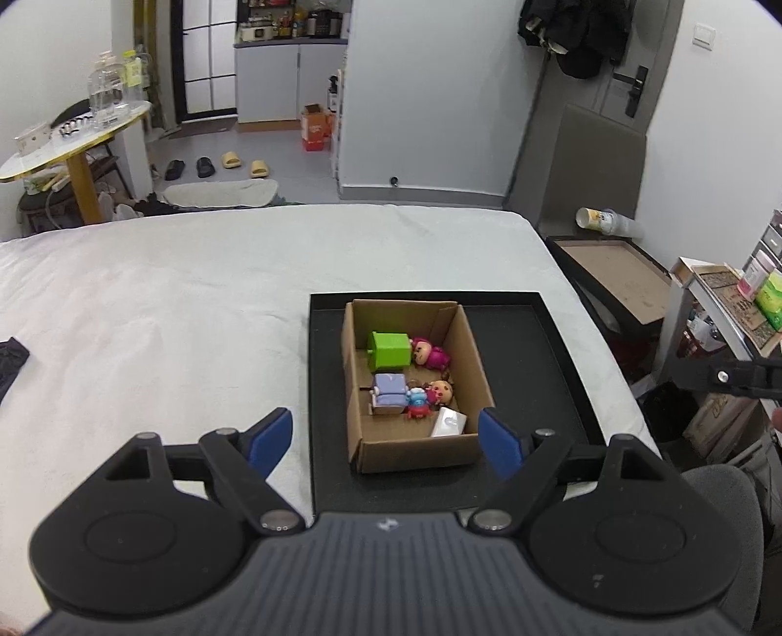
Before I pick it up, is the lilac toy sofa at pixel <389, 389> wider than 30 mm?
Yep
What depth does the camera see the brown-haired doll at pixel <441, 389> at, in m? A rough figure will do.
0.48 m
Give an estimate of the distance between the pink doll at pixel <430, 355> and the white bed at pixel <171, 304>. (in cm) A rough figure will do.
47 cm
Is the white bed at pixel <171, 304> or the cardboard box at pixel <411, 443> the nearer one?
The cardboard box
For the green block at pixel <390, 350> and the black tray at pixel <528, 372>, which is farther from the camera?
The black tray
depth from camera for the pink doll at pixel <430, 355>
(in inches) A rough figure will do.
20 in
